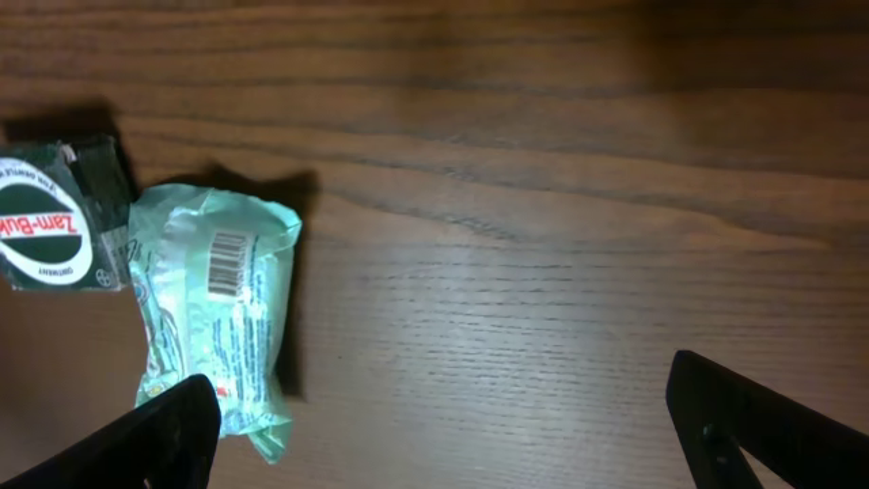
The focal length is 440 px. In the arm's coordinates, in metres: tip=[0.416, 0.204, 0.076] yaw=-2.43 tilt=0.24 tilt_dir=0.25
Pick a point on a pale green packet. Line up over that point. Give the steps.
Pale green packet: at (212, 237)
Where the gripper would land: (478, 266)
Error right in the picture: about -0.098 m
Error up in the picture: about 0.012 m
Picture right, in the arm's axes = (cos(yaw), sin(yaw)) = (cos(-2.43), sin(-2.43)) = (-0.757, -0.653)
Picture up, in the arm's axes = (-sin(yaw), cos(yaw)) = (0.653, -0.757)
Move = error right * picture right + error up * picture up = -0.098 * (-0.757, -0.653) + 0.012 * (0.653, -0.757) = (0.082, 0.055) m
Target = tip + move = (0.416, 0.204) + (0.082, 0.055) = (0.498, 0.259) m
Length of the move = sqrt(0.082^2 + 0.055^2) = 0.099 m
Lined up before moving (within 0.02 m)? 0.099 >= 0.02, so no
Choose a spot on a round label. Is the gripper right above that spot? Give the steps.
Round label: at (46, 246)
Where the gripper would land: (478, 266)
Error right in the picture: about -0.178 m
Error up in the picture: about 0.003 m
Picture right, in the arm's axes = (cos(yaw), sin(yaw)) = (cos(-2.43), sin(-2.43)) = (-0.757, -0.653)
Picture up, in the arm's axes = (-sin(yaw), cos(yaw)) = (0.653, -0.757)
Move = error right * picture right + error up * picture up = -0.178 * (-0.757, -0.653) + 0.003 * (0.653, -0.757) = (0.137, 0.114) m
Target = tip + move = (0.416, 0.204) + (0.137, 0.114) = (0.553, 0.318) m
Length of the move = sqrt(0.137^2 + 0.114^2) = 0.178 m
Lined up (within 0.02 m)? 0.178 >= 0.02, so no
